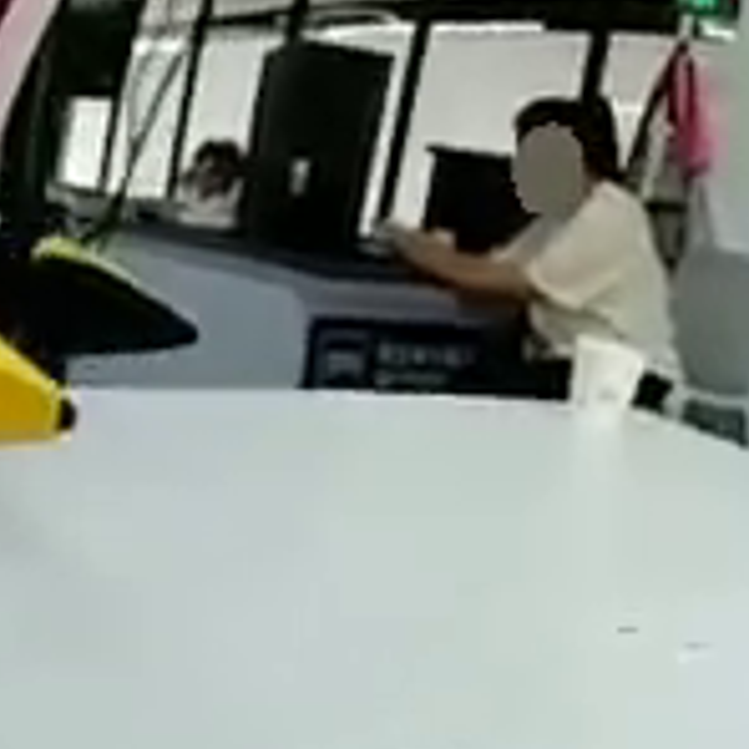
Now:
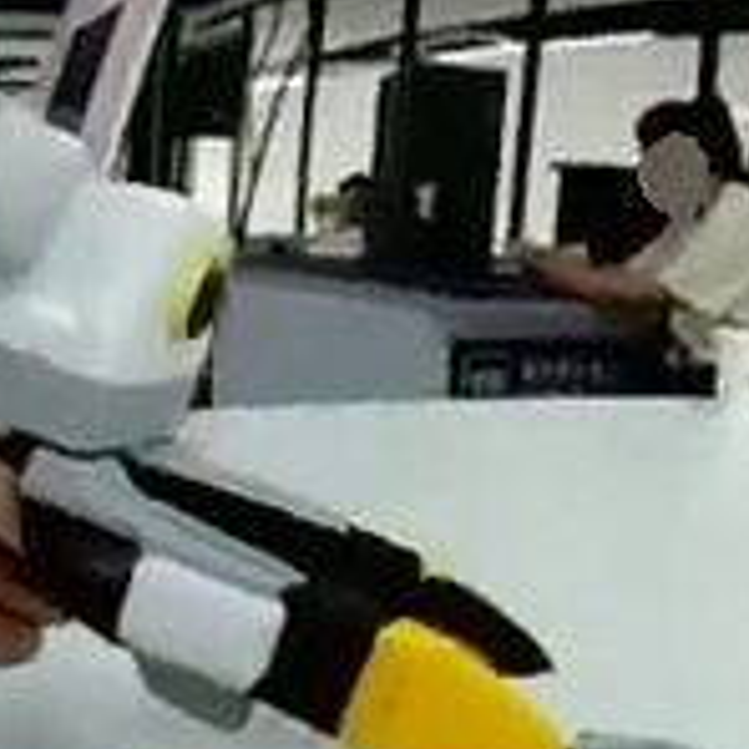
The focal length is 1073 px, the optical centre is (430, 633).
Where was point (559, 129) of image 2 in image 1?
[438, 113]
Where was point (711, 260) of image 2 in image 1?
[576, 256]
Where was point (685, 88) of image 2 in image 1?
[569, 83]
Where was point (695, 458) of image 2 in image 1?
[543, 464]
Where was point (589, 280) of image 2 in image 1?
[453, 267]
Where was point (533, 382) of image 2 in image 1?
[389, 364]
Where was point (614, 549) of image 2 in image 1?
[457, 560]
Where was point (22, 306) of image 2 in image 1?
moved
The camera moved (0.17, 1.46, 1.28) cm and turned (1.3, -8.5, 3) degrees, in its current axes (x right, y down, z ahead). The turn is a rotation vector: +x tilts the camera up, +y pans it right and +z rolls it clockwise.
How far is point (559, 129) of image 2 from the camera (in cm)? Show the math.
Same point in image 1: (438, 113)
Lens distortion: too large to triangulate
Depth by eye ≈ 427.0 cm
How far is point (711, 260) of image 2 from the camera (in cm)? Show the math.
Same point in image 1: (576, 256)
Lens distortion: too large to triangulate
Depth by eye ≈ 221.5 cm
